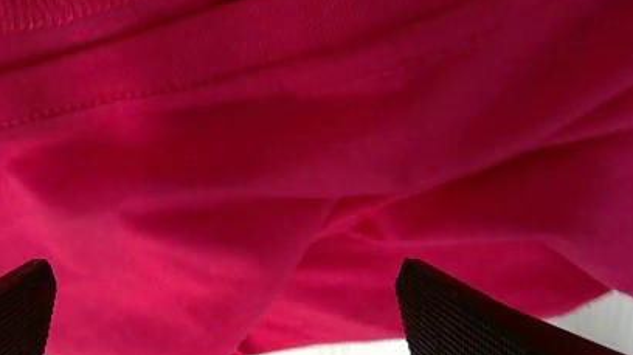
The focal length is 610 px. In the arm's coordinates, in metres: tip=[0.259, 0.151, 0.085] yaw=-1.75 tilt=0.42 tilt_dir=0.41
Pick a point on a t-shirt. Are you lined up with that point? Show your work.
T-shirt: at (224, 67)
Spot straight below the gripper: (236, 237)
Gap right in the picture ≈ -0.003 m
Gap up in the picture ≈ 0.045 m
Picture right, in the arm's axes = (cos(yaw), sin(yaw)) = (cos(-1.75), sin(-1.75)) = (-0.178, -0.984)
Picture up, in the arm's axes = (-sin(yaw), cos(yaw)) = (0.984, -0.178)
Move = gap right × picture right + gap up × picture up = -0.003 × (-0.178, -0.984) + 0.045 × (0.984, -0.178) = (0.045, -0.005) m
Goal = tip + move = (0.259, 0.151) + (0.045, -0.005) = (0.304, 0.146) m
Length of the move = √(0.045² + (-0.005)²) = 0.045 m
Lined up (within 0.02 m)? 0.045 ≥ 0.02, so no
